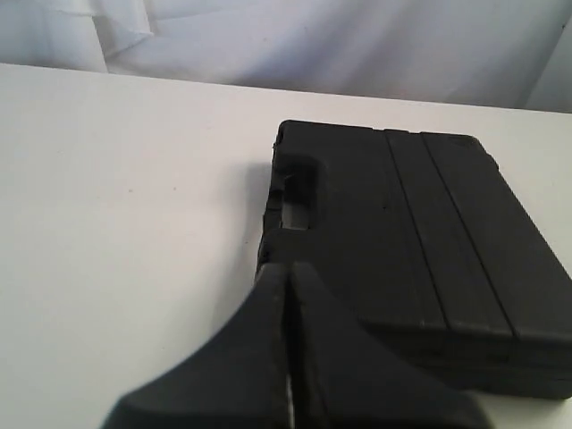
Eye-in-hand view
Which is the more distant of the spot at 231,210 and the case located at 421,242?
spot at 231,210

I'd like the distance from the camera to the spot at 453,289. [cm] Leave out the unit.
28.0

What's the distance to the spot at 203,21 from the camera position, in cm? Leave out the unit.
77.4

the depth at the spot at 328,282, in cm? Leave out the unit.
27.3

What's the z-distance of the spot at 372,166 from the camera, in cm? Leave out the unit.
39.9

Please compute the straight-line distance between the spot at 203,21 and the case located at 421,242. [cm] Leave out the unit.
61.7

